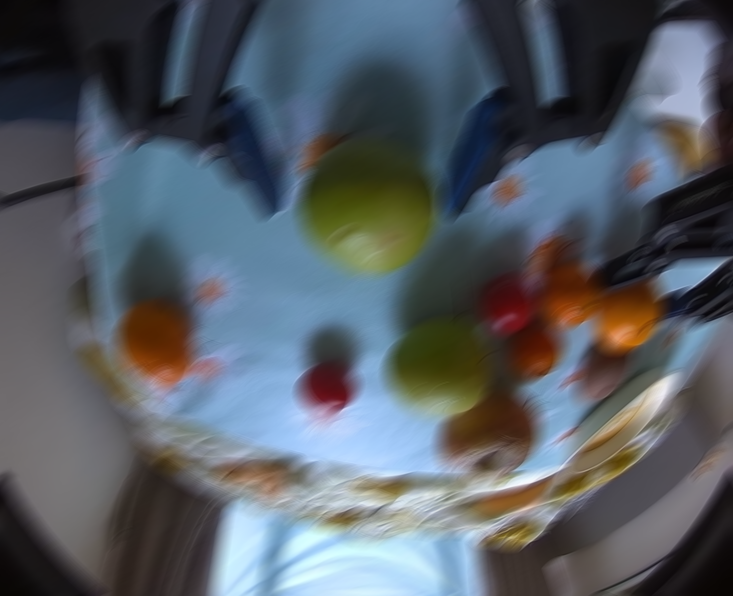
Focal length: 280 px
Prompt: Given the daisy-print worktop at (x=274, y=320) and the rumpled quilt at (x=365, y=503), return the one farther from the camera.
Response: The more distant is the rumpled quilt.

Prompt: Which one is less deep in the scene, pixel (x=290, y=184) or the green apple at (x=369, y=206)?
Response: The green apple at (x=369, y=206) is closer to the camera.

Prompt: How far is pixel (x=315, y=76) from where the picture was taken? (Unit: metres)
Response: It's about 0.099 meters away.

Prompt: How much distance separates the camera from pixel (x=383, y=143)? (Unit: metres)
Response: Roughly 0.095 meters.

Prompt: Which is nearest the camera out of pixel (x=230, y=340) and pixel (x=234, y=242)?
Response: Pixel (x=234, y=242) is nearer the lens.

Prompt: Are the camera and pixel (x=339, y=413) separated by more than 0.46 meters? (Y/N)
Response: N

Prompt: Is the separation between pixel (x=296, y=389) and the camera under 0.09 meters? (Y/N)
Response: N

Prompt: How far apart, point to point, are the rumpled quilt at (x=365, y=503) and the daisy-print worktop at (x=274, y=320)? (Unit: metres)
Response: Best guess: 0.906 meters.

